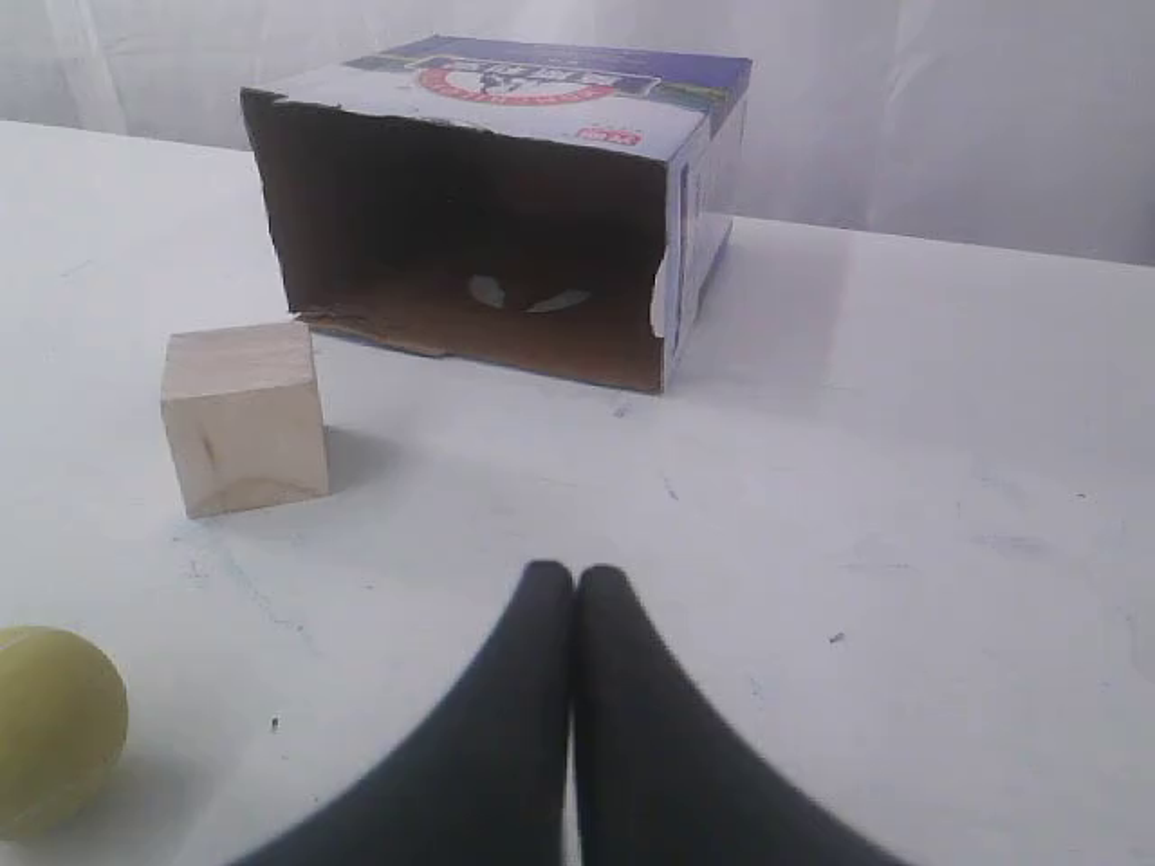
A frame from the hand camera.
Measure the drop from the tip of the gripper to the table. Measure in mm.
~169 mm
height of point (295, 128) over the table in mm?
~115 mm
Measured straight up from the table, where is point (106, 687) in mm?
~36 mm
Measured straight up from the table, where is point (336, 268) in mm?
~23 mm
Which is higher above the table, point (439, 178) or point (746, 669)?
point (439, 178)
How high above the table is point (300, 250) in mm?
~45 mm
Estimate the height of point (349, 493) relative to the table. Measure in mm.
~0 mm
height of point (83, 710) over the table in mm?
~39 mm
